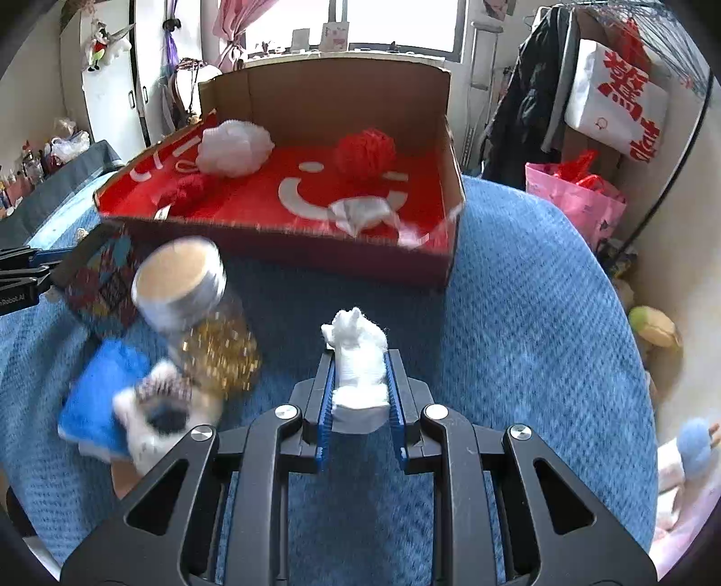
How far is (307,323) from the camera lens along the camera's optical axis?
0.169 metres

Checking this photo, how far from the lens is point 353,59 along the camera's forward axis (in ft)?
0.888

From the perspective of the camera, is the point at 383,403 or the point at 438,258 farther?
the point at 438,258

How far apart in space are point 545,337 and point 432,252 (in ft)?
0.355

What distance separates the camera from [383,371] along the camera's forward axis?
0.349 feet

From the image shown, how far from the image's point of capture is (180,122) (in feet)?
4.208

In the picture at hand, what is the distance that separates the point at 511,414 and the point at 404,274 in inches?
4.31

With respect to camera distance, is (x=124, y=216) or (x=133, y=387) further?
(x=124, y=216)

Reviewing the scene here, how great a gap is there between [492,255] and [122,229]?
0.291 metres

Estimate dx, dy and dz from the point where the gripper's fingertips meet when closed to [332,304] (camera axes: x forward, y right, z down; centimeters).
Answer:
(5.1, -1.8, -2.6)

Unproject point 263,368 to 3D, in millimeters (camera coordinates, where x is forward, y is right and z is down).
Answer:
(147, -54, 46)

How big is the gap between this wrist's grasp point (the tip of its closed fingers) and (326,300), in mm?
64

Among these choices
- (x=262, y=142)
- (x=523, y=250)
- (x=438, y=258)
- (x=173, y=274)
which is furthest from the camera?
(x=262, y=142)

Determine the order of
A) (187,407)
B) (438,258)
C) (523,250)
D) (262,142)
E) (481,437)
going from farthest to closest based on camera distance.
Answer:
(262,142) → (523,250) → (438,258) → (187,407) → (481,437)

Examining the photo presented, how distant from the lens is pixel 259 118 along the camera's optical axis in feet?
1.158

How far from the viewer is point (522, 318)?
0.176 metres

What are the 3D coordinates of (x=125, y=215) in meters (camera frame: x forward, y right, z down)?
(0.183, -0.216, -0.067)

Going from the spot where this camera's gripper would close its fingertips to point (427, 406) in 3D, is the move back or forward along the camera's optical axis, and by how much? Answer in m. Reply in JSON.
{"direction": "back", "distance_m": 0.049}

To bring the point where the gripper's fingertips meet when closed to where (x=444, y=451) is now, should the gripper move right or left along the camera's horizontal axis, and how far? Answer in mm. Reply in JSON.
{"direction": "right", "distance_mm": 22}

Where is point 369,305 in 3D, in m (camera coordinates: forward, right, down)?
(0.180, 0.007, 0.011)

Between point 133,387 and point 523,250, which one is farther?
point 523,250

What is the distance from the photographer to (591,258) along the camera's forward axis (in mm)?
228

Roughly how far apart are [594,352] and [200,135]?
1.781ft

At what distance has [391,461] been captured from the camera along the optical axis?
0.378ft

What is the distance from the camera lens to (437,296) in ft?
0.612

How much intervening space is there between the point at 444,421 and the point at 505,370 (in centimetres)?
10.2

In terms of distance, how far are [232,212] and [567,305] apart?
316 millimetres
